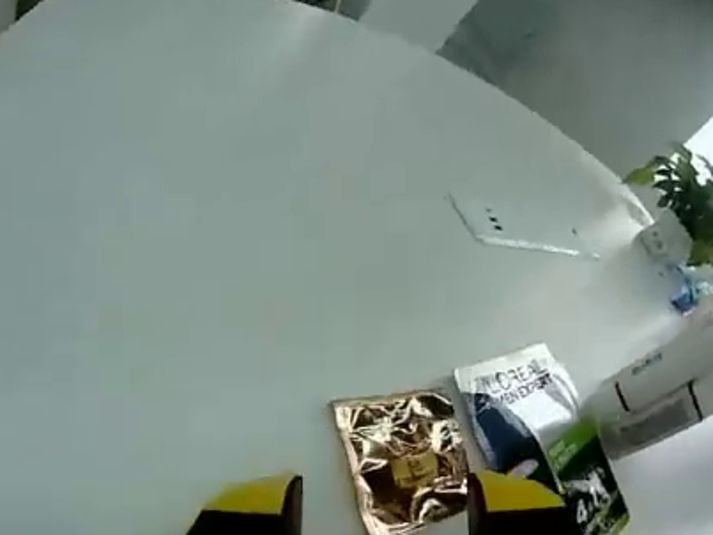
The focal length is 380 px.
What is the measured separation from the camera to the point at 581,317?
0.30m

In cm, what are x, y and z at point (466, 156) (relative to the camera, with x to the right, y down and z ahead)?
(12.0, -12.5, 39.1)

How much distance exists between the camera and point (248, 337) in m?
0.15

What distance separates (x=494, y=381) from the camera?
19.1cm

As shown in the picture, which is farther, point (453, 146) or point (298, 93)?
point (453, 146)

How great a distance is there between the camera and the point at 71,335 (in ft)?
0.36

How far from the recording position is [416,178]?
0.30 meters

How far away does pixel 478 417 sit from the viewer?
16.9 cm

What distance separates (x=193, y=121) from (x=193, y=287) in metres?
0.13

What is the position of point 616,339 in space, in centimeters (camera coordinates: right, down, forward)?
(27.3, 6.9, 31.9)

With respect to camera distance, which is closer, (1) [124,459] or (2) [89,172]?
(1) [124,459]

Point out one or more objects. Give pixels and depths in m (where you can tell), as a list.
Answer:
- white table (149, 247): 0.152 m
- gold foil sachet (406, 465): 0.140 m
- potted plant (701, 204)

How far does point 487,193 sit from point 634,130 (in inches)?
92.58

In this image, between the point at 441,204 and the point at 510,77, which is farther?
the point at 510,77

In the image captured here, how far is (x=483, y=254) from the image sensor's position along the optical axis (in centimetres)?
27.7

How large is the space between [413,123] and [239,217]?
0.26 meters

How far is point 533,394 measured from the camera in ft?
0.65

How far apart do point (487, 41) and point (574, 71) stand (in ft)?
2.78
